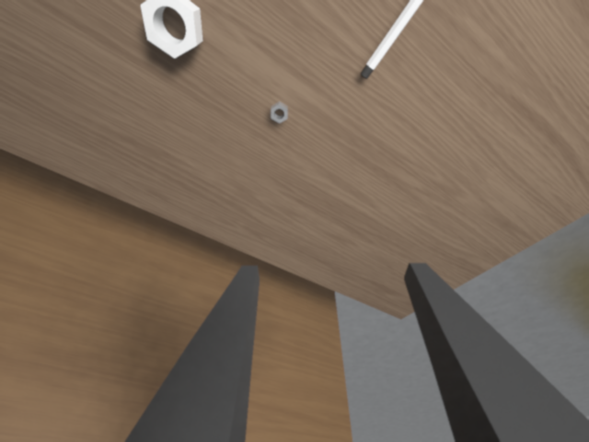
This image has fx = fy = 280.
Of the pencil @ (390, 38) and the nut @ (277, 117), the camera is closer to the pencil.
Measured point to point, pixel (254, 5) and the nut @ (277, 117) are 9.0 cm apart.
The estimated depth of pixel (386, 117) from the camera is 28.7 cm.
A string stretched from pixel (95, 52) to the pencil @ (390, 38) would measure 25.6 cm.
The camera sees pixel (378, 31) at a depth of 24.0 cm.
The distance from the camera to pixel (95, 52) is 25.1 cm.
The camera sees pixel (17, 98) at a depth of 27.7 cm.
